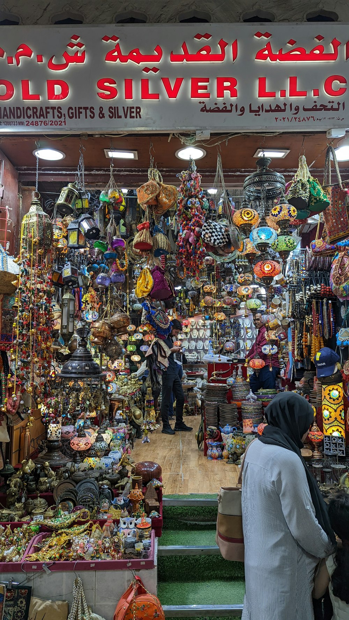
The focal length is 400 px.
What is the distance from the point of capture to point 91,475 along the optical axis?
10.6 feet

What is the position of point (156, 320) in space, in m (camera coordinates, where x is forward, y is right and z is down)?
(4.19, -0.19, 0.11)

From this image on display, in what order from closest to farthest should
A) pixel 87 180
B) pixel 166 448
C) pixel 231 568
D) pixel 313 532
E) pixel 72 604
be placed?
1. pixel 313 532
2. pixel 72 604
3. pixel 231 568
4. pixel 87 180
5. pixel 166 448

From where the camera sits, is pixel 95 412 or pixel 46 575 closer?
pixel 46 575

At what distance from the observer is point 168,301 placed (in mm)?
4293

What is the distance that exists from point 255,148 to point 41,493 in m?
3.06

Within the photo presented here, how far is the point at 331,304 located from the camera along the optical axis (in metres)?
3.85

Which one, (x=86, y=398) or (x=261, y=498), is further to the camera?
(x=86, y=398)

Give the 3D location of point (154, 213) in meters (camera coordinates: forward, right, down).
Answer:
(2.98, -0.15, -0.71)

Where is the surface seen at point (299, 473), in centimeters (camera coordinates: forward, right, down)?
(146, 46, 59)

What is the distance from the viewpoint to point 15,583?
227 centimetres

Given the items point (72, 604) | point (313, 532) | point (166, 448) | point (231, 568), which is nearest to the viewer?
point (313, 532)

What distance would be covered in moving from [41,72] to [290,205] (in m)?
1.71

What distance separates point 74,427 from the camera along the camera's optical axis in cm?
397

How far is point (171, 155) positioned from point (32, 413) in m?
2.81

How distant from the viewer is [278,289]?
6.02 meters

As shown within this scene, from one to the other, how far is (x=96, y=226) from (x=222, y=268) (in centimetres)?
296

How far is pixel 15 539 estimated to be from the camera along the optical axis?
2.48 m

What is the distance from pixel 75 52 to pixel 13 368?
1956 millimetres

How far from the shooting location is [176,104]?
5.79 feet

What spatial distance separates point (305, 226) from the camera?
17.7 feet

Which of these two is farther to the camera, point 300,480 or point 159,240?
point 159,240

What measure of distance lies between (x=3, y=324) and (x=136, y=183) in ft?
5.36
